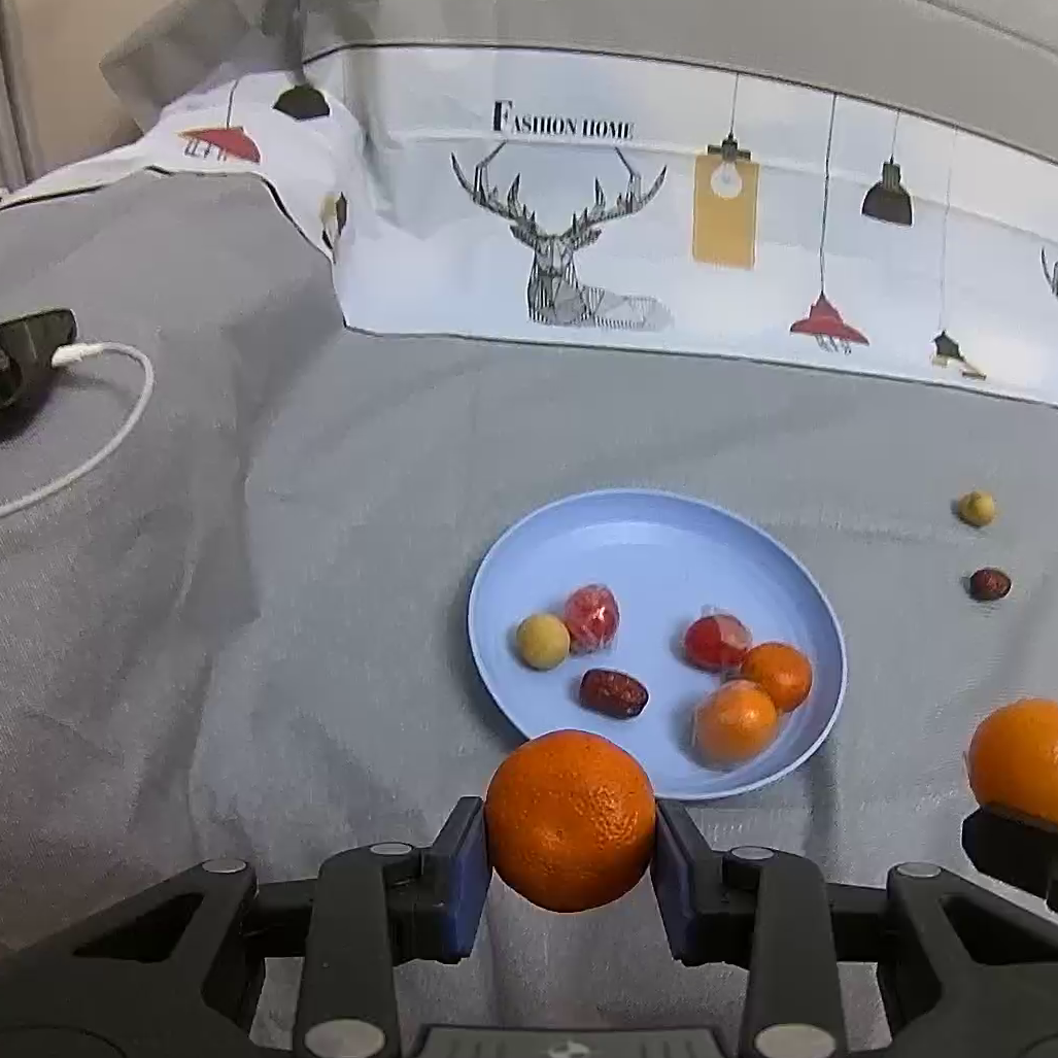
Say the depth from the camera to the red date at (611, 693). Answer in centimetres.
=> 36.2 centimetres.
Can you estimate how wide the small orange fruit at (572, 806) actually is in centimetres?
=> 3.0 centimetres.
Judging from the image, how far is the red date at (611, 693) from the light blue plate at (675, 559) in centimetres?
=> 10.9 centimetres.
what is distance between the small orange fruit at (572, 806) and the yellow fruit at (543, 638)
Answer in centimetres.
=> 24.4 centimetres.
